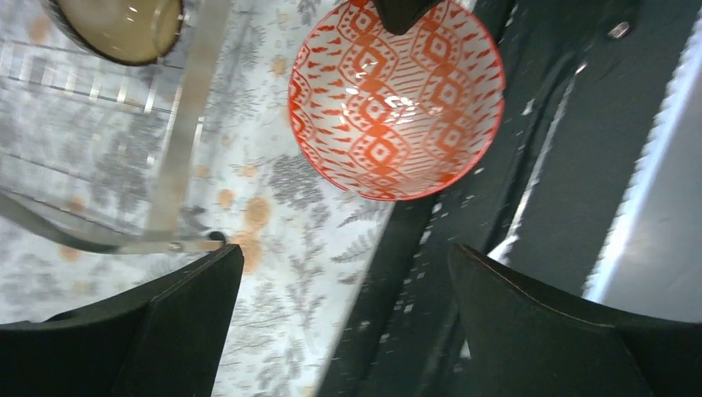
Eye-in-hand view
In gripper-forward terms, how far away is the bowl at (398, 99) from the tips, in cm? Return JSON. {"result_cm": 12.5}
Quick one: is the bowl at (398, 99) leftward of the tool tip? Return JSON. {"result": false}
